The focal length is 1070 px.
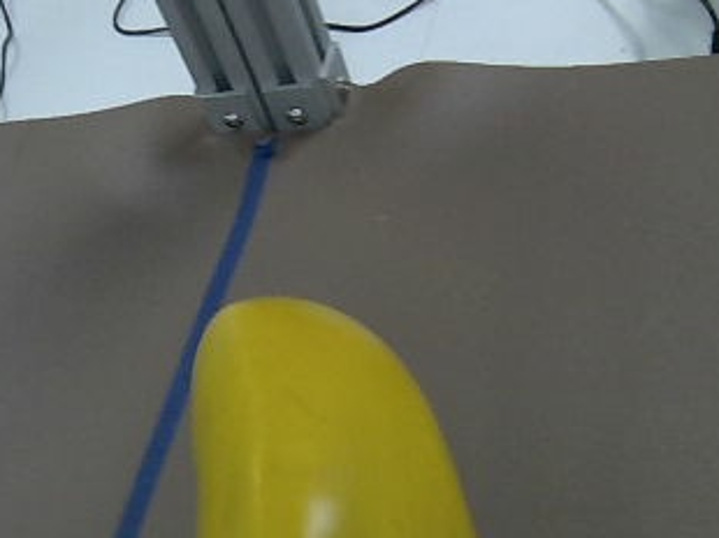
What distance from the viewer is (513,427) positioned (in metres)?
0.37

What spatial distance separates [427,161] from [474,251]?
0.198 feet

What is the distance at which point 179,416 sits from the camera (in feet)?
1.36

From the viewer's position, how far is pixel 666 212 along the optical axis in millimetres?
418

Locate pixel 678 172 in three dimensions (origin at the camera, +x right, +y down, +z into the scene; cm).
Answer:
(12.1, -3.6, 43.0)

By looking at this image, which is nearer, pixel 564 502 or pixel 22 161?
pixel 564 502

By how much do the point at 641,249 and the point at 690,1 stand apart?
1.032 ft

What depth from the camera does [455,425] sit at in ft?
1.24

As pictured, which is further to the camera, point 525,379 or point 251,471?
point 525,379

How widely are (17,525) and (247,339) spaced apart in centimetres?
26.3

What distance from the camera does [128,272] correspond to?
479 millimetres

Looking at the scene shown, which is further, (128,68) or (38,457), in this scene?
(128,68)

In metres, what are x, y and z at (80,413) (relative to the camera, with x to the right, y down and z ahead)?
(-0.115, 0.059, 0.428)

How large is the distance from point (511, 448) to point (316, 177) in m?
0.17

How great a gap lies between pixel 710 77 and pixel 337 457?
36.4 centimetres

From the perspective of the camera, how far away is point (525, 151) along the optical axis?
46.1 centimetres

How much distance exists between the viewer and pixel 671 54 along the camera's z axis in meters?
0.64

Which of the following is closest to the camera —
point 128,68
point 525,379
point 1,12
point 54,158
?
point 525,379

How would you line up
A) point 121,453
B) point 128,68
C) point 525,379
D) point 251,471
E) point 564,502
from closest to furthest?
point 251,471 < point 564,502 < point 525,379 < point 121,453 < point 128,68

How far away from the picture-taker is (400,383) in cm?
16.1

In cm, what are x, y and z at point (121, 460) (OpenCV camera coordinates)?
(-9.2, 7.4, 40.5)

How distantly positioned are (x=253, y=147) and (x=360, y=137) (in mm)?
53

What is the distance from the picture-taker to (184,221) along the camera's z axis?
493mm
